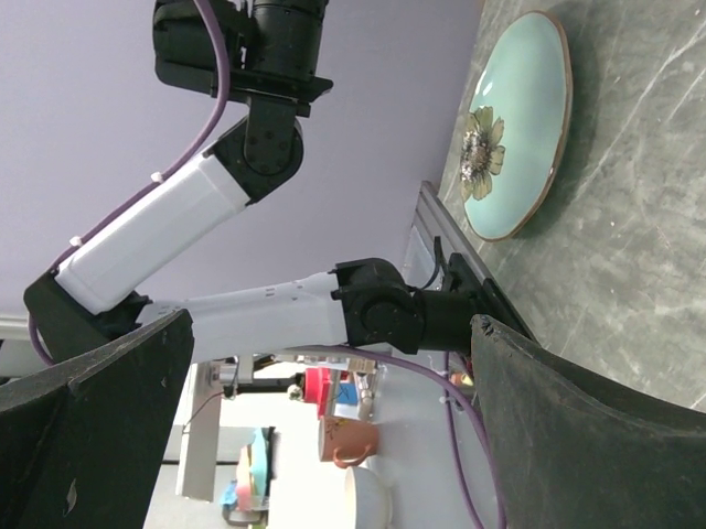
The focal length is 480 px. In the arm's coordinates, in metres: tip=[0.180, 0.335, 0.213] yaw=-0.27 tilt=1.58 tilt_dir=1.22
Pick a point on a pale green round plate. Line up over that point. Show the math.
Pale green round plate: pixel (522, 101)
Going straight down, the gripper lands: right of the picture
Error right in the picture ≈ -0.056 m
Error up in the picture ≈ 0.320 m
Picture right, in the arm's axes = (cos(yaw), sin(yaw)) = (cos(-0.27), sin(-0.27)) = (0.964, -0.267)
Picture up, in the arm's axes = (-sin(yaw), cos(yaw)) = (0.267, 0.964)
Move = error right · picture right + error up · picture up = -0.056 · (0.964, -0.267) + 0.320 · (0.267, 0.964) = (0.031, 0.323) m
Target = tip + move = (0.180, 0.335) + (0.031, 0.323) = (0.211, 0.658) m
Distance to move = √(0.031² + 0.323²) = 0.324 m
Lined up before the move (within 0.02 m)? 0.324 ≥ 0.02, so no
